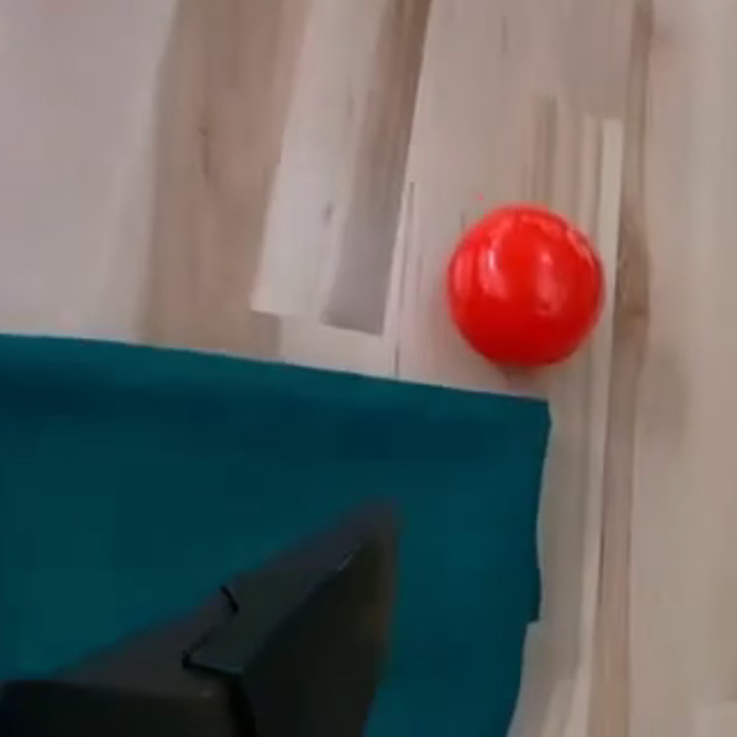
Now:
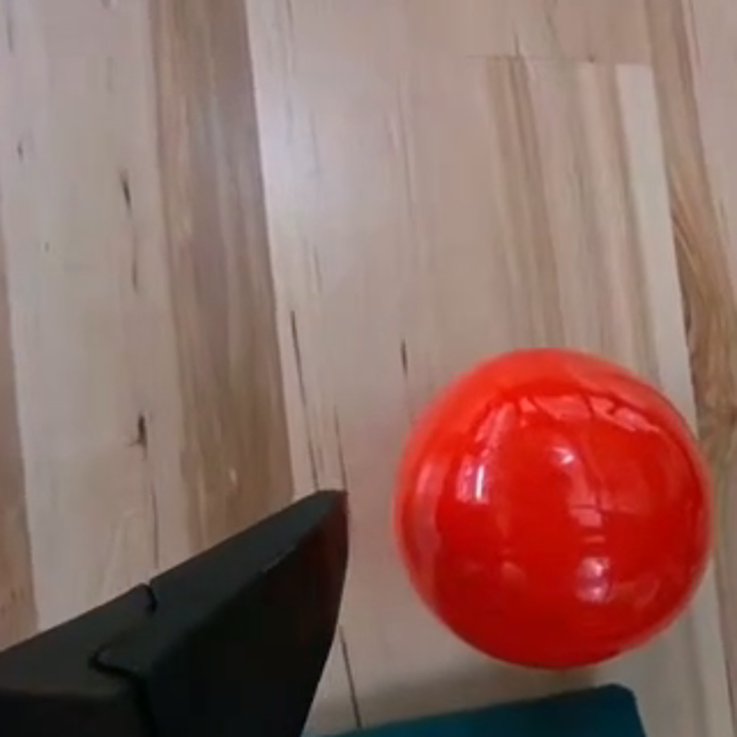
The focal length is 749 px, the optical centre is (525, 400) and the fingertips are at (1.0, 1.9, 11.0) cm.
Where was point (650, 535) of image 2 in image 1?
[575, 303]
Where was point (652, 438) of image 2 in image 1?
[587, 264]
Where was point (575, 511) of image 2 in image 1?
[539, 286]
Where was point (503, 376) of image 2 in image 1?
[518, 216]
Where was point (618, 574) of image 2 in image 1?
[555, 323]
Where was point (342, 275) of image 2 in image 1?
[441, 176]
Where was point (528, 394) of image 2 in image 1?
[529, 224]
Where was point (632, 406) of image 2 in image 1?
[583, 243]
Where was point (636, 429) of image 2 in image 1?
[581, 255]
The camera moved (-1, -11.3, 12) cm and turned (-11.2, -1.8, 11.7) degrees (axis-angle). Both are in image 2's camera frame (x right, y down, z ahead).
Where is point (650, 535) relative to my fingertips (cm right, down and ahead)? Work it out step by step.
In image 1: (575, 303)
Lens distortion: small
Corrected for the turn = (575, 303) rotated by (11.2, 1.8, -11.7) degrees = (564, 138)
Disparity in y = 138 - 535 = -397 px
Pixels from centre = 138 - 400 = -262 px
Depth = (focal length * move down - pixels from centre * move ahead) / disparity = (749 * (-11.3) - (-262) * 12) / (-397) = (-8463.7 - (-3144)) / (-397) = -5319.7 / (-397) = 13.4 cm
Right of the camera = (x - centre x) * depth / focal length = (650 - 525) * 13.4 / 749 = 2.2 cm
Down from the camera = (y - centre y) * depth / focal length = (535 - 400) * 13.4 / 749 = 2.4 cm
From the fingertips = (right, down, depth) - fingertips = (2.2, 2.4, 13.4) - (1.0, 1.9, 11.0) = (1.2, 0.5, 2.4) cm
Between the fingers? no
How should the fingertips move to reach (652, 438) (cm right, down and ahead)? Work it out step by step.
In image 1: (587, 264)
Lens distortion: small
Corrected for the turn = (587, 264) rotated by (11.2, 1.8, -11.7) degrees = (569, 92)
Disparity in y = 92 - 438 = -346 px
Pixels from centre = 92 - 400 = -308 px
Depth = (focal length * move down - pixels from centre * move ahead) / disparity = (749 * (-11.3) - (-308) * 12) / (-346) = (-8463.7 - (-3696)) / (-346) = -4767.7 / (-346) = 13.8 cm
Right of the camera = (x - centre x) * depth / focal length = (652 - 525) * 13.8 / 749 = 2.3 cm
Down from the camera = (y - centre y) * depth / focal length = (438 - 400) * 13.8 / 749 = 0.7 cm
From the fingertips = (right, down, depth) - fingertips = (2.3, 0.7, 13.8) - (1.0, 1.9, 11.0) = (1.3, -1.2, 2.8) cm
Between the fingers? no
